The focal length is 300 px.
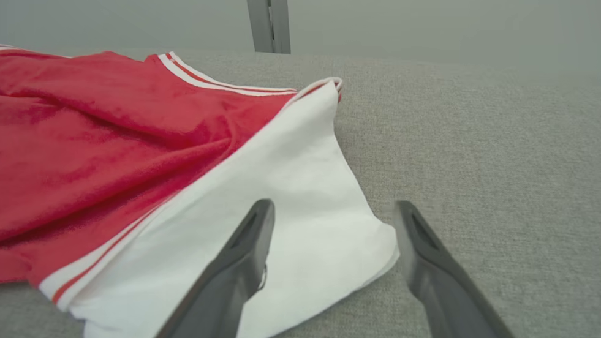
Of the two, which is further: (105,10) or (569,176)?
(105,10)

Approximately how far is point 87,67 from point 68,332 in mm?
209

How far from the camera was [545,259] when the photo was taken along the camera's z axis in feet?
0.438

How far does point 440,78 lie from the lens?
0.283 meters

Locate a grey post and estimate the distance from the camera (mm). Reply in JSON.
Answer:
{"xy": [266, 7], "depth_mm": 587}

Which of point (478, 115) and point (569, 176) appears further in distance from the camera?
point (478, 115)

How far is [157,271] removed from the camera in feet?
0.428

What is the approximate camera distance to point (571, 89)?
266 millimetres

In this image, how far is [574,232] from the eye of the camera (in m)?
0.143

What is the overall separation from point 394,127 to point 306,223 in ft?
0.354

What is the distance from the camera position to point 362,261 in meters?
0.134

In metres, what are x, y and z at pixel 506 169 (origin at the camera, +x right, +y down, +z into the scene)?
(0.129, 0.000, 0.179)

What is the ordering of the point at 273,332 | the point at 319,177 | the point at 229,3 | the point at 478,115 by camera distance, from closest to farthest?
the point at 273,332 < the point at 319,177 < the point at 478,115 < the point at 229,3

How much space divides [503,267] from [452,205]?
0.130 feet

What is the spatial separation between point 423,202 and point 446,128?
0.080 m

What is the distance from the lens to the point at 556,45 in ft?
1.740

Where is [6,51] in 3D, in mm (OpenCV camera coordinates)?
(-230, -92, 245)

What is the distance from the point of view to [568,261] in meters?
0.132
